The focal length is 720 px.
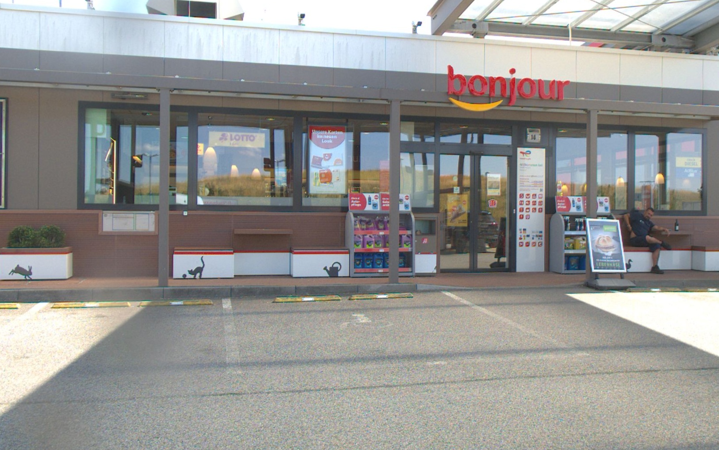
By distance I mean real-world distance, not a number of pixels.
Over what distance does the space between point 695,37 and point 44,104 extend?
1287cm

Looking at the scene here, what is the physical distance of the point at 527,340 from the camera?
25.7ft

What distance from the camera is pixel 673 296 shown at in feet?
37.2

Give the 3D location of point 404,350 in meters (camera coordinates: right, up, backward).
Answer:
(0.46, -1.23, -7.39)

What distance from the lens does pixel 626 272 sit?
13.8 meters

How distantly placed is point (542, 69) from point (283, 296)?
700 cm

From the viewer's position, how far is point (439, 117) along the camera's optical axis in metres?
13.7

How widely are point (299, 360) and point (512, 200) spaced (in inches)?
320

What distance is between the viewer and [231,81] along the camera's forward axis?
1288 centimetres

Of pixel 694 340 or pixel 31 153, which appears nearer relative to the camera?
pixel 694 340

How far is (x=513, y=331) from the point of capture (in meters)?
8.44

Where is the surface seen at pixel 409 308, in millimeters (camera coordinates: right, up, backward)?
(711, -1109, -10083)

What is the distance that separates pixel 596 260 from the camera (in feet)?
40.2

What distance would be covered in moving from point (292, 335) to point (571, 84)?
8.71 metres

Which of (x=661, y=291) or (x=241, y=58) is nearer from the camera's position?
(x=661, y=291)

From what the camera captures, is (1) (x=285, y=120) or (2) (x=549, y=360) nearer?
(2) (x=549, y=360)

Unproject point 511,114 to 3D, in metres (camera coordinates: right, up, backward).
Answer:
(3.01, 2.07, -14.02)

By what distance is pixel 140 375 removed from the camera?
6.41m

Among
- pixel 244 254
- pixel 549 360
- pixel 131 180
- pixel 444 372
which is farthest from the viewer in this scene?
pixel 131 180

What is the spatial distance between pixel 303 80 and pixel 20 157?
4.94 m

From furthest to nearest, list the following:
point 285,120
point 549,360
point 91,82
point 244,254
point 285,120 > point 244,254 > point 91,82 > point 549,360

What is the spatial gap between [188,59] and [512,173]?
6.48 m

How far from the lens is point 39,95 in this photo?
39.9 feet
